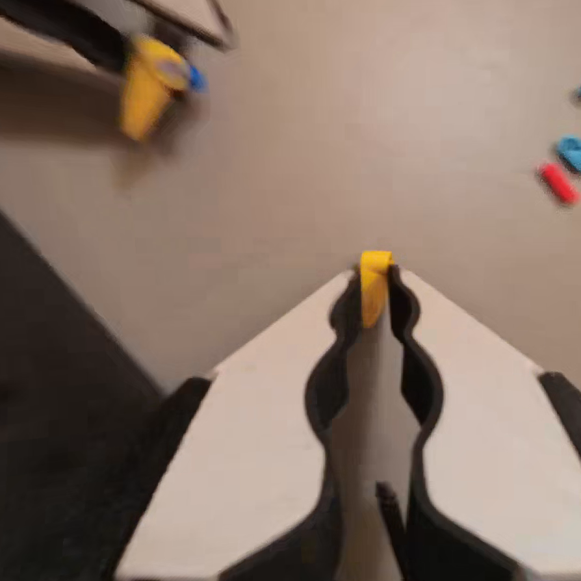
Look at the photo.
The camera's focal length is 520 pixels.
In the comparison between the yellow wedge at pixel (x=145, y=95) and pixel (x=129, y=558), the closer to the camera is pixel (x=129, y=558).
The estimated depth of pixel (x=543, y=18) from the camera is 17.0 cm.
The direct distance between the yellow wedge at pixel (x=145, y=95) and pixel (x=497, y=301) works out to 11.6 cm.
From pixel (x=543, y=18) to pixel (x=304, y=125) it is 9.1 cm.
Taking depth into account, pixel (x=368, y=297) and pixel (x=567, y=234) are 7.5 cm apart.
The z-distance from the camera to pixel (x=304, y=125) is 16.2 cm.
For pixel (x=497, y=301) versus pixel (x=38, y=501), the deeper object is pixel (x=497, y=301).
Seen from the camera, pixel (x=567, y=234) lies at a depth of 16.6 cm.
